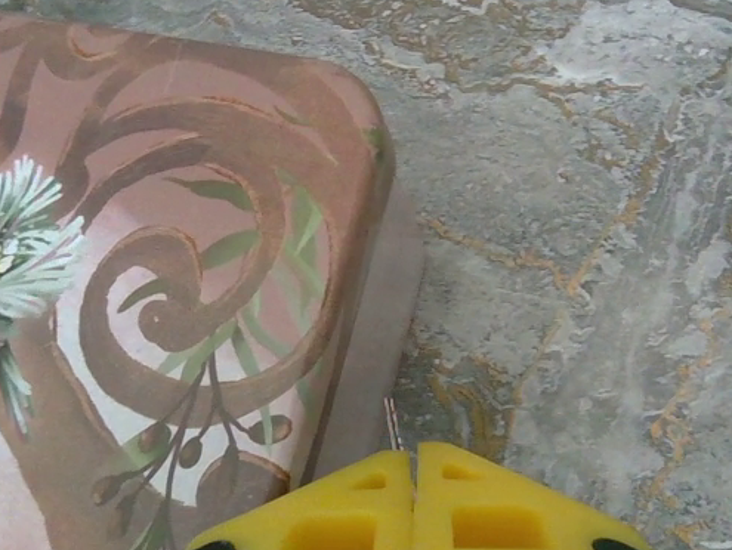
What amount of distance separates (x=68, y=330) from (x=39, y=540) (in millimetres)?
31

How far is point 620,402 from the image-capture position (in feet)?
0.496

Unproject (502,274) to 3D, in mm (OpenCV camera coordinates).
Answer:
(39, 0, 165)

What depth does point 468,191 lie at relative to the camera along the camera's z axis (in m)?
0.172

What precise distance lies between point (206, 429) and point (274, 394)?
11mm

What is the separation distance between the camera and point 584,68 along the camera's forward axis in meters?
0.172

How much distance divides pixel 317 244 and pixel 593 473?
0.106m

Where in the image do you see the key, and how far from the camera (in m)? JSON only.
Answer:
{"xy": [392, 422], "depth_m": 0.162}

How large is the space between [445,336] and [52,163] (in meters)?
0.106

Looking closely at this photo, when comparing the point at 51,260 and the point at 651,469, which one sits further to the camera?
the point at 651,469

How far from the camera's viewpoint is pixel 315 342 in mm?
88

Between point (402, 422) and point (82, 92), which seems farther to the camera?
point (402, 422)

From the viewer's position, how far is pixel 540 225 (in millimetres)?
165

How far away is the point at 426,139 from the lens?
0.178m

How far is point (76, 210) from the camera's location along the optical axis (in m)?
0.098

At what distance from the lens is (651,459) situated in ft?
0.482

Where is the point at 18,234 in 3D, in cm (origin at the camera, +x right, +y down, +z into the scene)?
(-5.8, -0.7, 10.0)

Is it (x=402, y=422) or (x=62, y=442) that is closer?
(x=62, y=442)
